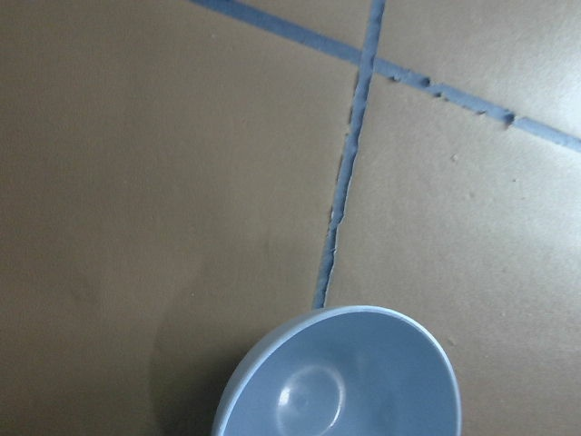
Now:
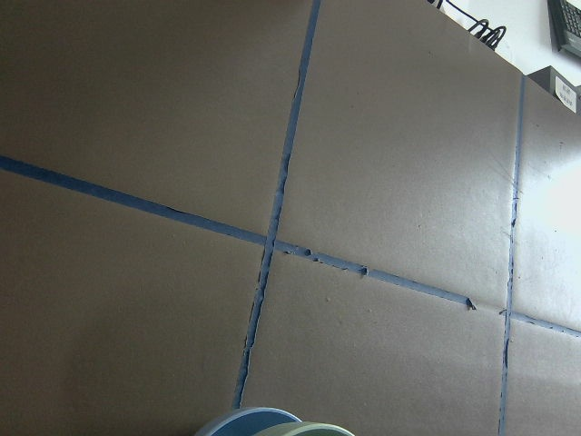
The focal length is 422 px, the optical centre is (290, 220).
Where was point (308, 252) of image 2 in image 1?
[426, 82]
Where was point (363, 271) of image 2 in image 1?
[508, 118]
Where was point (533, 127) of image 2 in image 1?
out of view
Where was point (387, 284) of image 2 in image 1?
[542, 142]
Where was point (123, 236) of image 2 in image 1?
[127, 30]
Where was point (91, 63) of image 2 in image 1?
out of view
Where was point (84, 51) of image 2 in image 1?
out of view
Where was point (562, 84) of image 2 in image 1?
out of view
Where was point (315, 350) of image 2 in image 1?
[434, 233]
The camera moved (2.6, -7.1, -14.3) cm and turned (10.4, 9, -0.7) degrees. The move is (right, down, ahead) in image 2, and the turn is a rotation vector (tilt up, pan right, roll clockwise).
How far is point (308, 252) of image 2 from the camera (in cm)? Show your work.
In image 1: (426, 82)
Lens distortion: small
Corrected for the turn = (426, 82) rotated by (-10.4, -9, 0.7) degrees = (353, 168)
Disparity in y = 168 − 252 = -84 px
Pixels from centre = 168 − 220 = -52 px
Depth = (focal length × move down − pixels from centre × move ahead) / disparity = (422 × (-7.1) − (-52) × (-14.3)) / (-84) = (-2996.2 − 743.6) / (-84) = -3739.8 / (-84) = 44.5 cm
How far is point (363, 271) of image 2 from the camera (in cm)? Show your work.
In image 1: (508, 118)
Lens distortion: small
Corrected for the turn = (508, 118) rotated by (-10.4, -9, 0.7) degrees = (426, 203)
Disparity in y = 203 − 271 = -68 px
Pixels from centre = 203 − 220 = -17 px
Depth = (focal length × move down − pixels from centre × move ahead) / disparity = (422 × (-7.1) − (-17) × (-14.3)) / (-68) = (-2996.2 − 243.1) / (-68) = -3239.3 / (-68) = 47.6 cm
